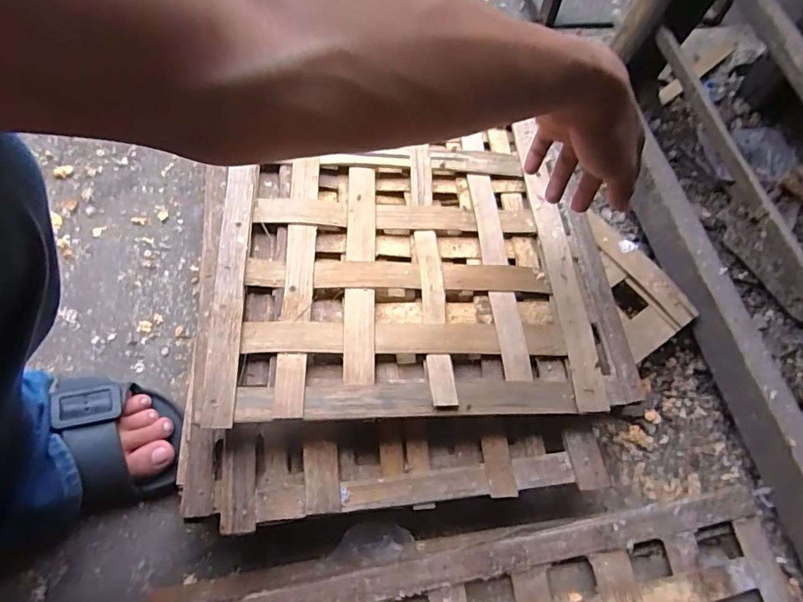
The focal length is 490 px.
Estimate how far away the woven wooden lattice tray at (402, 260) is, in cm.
49.7
